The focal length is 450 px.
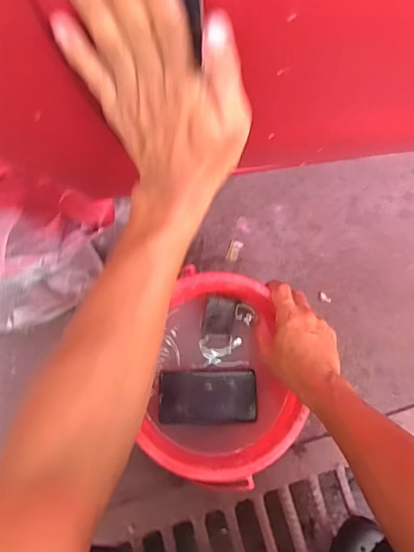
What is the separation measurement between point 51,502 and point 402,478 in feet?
0.887

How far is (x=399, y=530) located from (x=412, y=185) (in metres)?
0.688

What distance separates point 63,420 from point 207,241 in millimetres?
587

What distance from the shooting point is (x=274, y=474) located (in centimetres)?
76.0

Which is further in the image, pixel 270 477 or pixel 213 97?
pixel 270 477

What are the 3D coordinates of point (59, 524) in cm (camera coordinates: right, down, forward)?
(-8.7, 14.5, 28.6)

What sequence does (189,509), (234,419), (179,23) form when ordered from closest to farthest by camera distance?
1. (179,23)
2. (234,419)
3. (189,509)

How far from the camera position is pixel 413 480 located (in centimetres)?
37.1

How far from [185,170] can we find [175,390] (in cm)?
38.1

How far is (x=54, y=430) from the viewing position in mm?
301

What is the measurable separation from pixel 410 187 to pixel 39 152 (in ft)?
2.287

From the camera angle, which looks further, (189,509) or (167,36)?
(189,509)

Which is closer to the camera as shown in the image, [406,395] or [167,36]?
[167,36]

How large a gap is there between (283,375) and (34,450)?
1.055 ft

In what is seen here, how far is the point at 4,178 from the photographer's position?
1.614 feet

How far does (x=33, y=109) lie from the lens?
1.706 feet

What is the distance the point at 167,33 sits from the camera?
0.881ft

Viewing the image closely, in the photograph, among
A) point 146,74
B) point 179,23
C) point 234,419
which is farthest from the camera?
point 234,419

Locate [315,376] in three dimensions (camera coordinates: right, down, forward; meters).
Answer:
(0.124, 0.112, 0.525)

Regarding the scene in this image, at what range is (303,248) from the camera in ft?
2.814

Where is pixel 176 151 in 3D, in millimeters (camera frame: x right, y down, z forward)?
(-22, -91, 322)

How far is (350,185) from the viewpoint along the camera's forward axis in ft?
2.902

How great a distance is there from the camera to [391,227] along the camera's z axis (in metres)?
0.862
